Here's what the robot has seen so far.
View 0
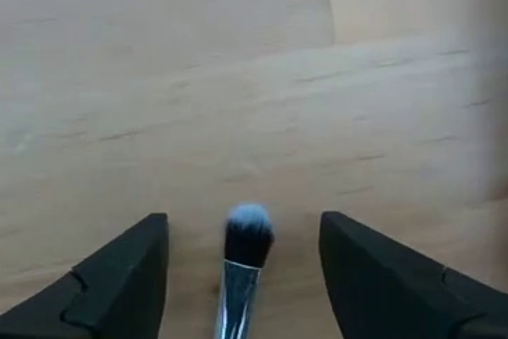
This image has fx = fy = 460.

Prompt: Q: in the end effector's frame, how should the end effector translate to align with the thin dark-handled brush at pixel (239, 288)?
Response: 0.3 cm to the left, 1.5 cm down.

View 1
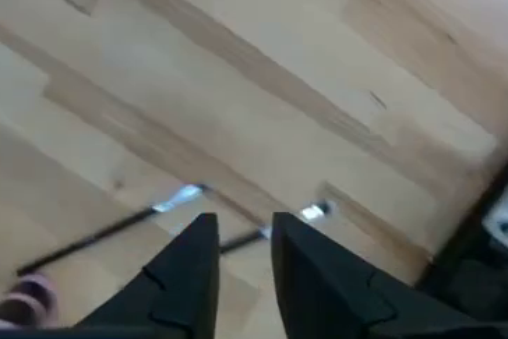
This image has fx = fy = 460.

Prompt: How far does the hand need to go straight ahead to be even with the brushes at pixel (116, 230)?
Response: 16.9 cm.

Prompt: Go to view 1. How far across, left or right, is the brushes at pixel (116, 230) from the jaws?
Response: 7.3 cm to the left.

